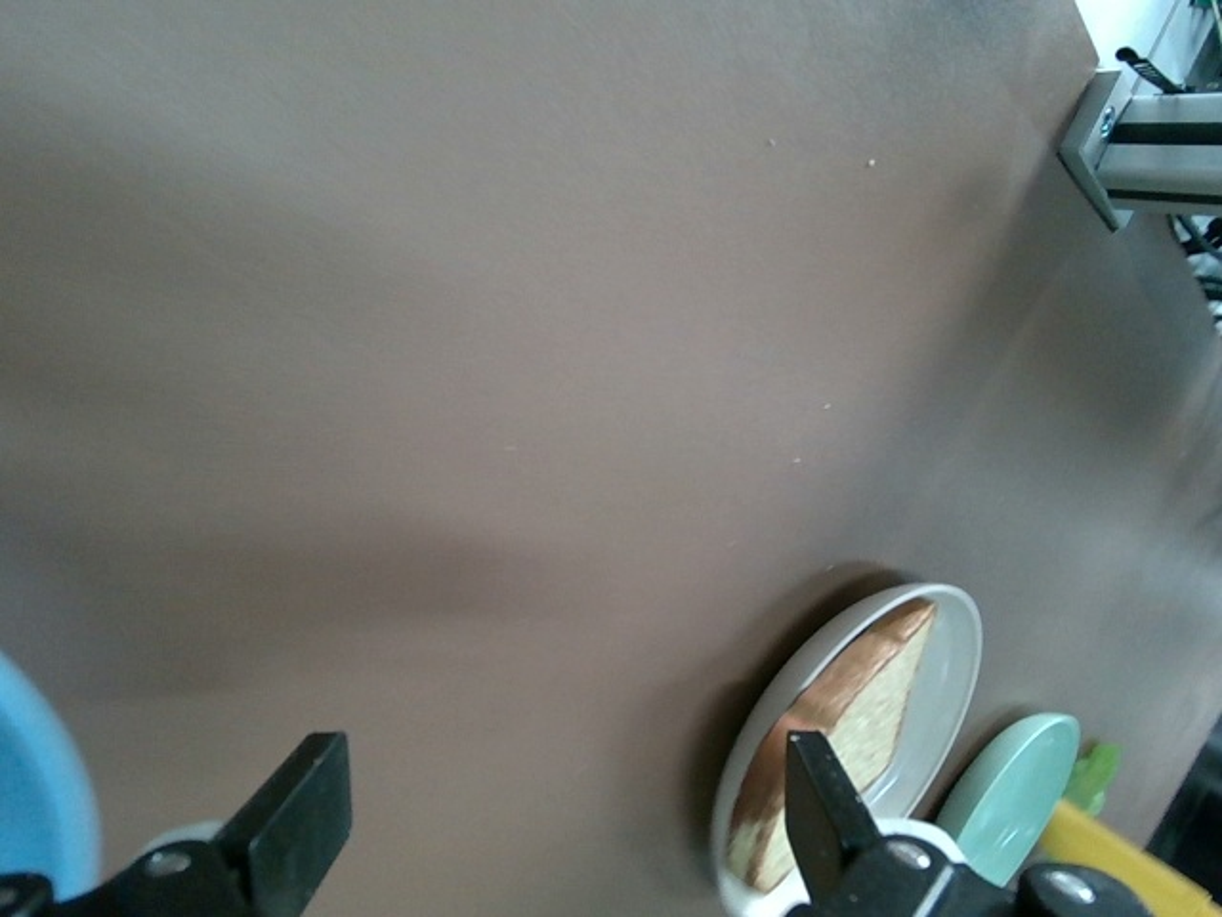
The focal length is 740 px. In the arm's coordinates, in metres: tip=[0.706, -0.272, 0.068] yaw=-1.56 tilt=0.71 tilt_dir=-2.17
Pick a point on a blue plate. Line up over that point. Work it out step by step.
Blue plate: pixel (48, 826)
Spot straight below the gripper: (432, 584)
Gap right in the image ≈ -0.097 m
Gap up in the image ≈ -0.005 m
Image right, in the arm's axes = (cos(yaw), sin(yaw)) = (cos(-1.56), sin(-1.56)) = (0.011, -1.000)
Image up, in the arm's axes = (-sin(yaw), cos(yaw)) = (1.000, 0.011)
Move = gap right · image right + gap up · image up = -0.097 · (0.011, -1.000) + (-0.005) · (1.000, 0.011) = (-0.006, 0.097) m
Target = tip + move = (0.706, -0.272) + (-0.006, 0.097) = (0.700, -0.175) m
Length of the move = √((-0.006)² + 0.097²) = 0.097 m
Lined up before moving (within 0.02 m)? 0.097 ≥ 0.02, so no
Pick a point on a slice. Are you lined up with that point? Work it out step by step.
Slice: pixel (854, 702)
Spot straight below the gripper: (432, 584)
Gap right in the image ≈ 0.158 m
Gap up in the image ≈ -0.106 m
Image right, in the arm's axes = (cos(yaw), sin(yaw)) = (cos(-1.56), sin(-1.56)) = (0.011, -1.000)
Image up, in the arm's axes = (-sin(yaw), cos(yaw)) = (1.000, 0.011)
Move = gap right · image right + gap up · image up = 0.158 · (0.011, -1.000) + (-0.106) · (1.000, 0.011) = (-0.104, -0.159) m
Target = tip + move = (0.706, -0.272) + (-0.104, -0.159) = (0.602, -0.431) m
Length of the move = √((-0.104)² + (-0.159)²) = 0.190 m
Lined up (within 0.02 m)? 0.190 ≥ 0.02, so no
